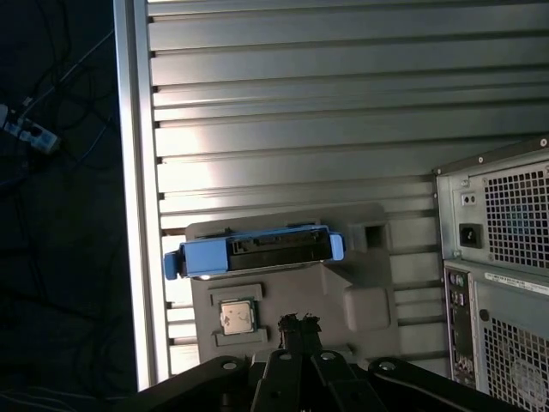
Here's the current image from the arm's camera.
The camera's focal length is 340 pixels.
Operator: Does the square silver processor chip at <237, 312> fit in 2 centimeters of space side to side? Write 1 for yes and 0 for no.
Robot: 0
